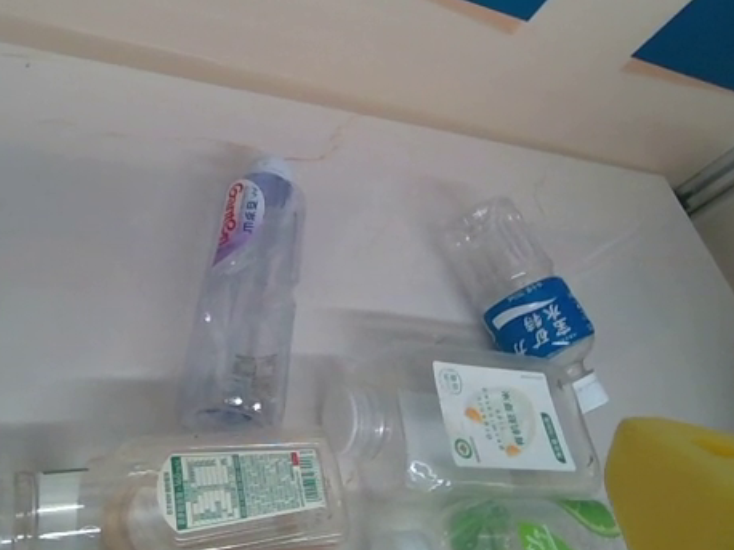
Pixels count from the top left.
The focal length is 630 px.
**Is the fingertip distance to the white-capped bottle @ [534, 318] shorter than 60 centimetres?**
Yep.

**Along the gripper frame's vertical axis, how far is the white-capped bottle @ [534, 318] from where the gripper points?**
Down by 17.2 centimetres.

